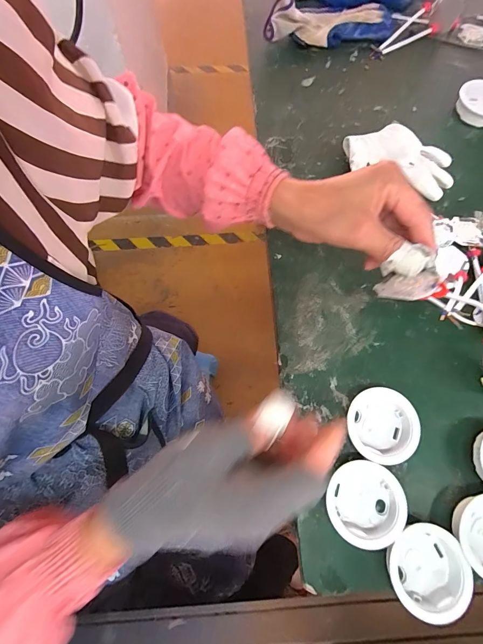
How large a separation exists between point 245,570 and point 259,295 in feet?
2.717

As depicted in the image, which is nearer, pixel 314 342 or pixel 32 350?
pixel 32 350

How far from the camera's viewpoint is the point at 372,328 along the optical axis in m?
0.373

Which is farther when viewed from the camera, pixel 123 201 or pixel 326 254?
pixel 326 254

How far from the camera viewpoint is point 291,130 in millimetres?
466

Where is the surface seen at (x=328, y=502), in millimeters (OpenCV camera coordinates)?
(85, 176, 307)

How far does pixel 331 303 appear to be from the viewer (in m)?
0.383

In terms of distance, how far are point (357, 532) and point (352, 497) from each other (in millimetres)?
31

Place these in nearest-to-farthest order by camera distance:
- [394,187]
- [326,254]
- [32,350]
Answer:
[32,350] < [394,187] < [326,254]

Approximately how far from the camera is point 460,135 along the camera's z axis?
0.462 meters

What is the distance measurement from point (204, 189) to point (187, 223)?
97.2 cm

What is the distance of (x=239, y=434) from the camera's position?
0.706ft

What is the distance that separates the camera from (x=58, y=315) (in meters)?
0.202

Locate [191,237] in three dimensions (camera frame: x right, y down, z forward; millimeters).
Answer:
(-194, -329, 1225)

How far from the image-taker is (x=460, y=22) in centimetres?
52.6

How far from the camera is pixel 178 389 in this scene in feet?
1.416

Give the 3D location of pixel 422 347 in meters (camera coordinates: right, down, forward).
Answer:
(0.211, 0.029, 0.365)

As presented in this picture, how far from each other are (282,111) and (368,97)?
137mm

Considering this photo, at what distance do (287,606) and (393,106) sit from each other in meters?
0.685

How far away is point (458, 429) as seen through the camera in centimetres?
33.7

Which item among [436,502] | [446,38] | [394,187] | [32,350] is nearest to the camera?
[32,350]

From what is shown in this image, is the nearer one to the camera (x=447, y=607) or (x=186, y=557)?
(x=447, y=607)

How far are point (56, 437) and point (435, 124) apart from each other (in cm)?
62.3
